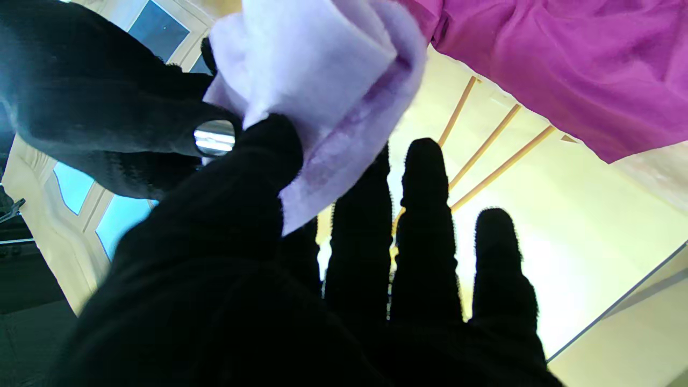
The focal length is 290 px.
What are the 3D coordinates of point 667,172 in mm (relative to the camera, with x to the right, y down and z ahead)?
(382, -20, 342)

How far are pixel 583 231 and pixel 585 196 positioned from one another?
54mm

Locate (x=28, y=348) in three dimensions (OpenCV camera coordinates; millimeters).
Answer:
(-2122, 1059, 1909)

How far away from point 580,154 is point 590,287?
208mm

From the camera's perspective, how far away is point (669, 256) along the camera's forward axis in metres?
0.401

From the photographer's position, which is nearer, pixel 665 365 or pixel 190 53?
pixel 665 365

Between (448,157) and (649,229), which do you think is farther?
(448,157)

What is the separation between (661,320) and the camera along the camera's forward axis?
403 millimetres

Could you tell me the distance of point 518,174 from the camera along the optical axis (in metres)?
0.509

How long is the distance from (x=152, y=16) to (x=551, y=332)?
119.1 cm

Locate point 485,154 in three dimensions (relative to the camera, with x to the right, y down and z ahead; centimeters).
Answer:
(25.5, -6.4, 53.9)

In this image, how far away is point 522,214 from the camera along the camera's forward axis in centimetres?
50.2

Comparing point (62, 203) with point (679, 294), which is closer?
point (679, 294)

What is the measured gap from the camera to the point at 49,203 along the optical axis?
0.909 metres

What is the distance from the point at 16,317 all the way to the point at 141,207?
2.430 meters

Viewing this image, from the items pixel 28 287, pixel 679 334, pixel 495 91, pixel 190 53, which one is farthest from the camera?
pixel 28 287

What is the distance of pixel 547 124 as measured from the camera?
1.627 ft

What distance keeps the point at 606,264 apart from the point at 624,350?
0.407 ft

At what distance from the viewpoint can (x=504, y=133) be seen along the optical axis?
1.724 ft

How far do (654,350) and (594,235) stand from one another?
171mm

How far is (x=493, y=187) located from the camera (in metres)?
0.529

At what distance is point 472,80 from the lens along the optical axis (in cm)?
56.3

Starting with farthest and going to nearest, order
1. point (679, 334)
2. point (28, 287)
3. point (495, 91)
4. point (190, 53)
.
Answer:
point (28, 287) > point (190, 53) > point (495, 91) > point (679, 334)
